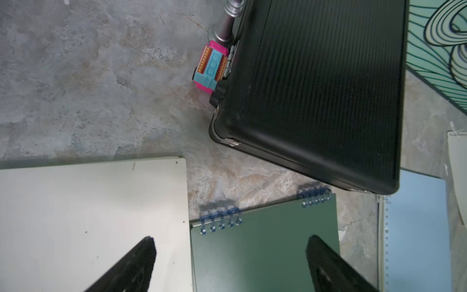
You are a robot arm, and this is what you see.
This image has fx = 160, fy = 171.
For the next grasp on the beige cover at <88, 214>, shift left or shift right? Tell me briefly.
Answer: From what I can see, left.
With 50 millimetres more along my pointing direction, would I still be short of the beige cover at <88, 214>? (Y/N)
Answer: N
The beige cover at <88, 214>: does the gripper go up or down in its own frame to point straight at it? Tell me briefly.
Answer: Move down.
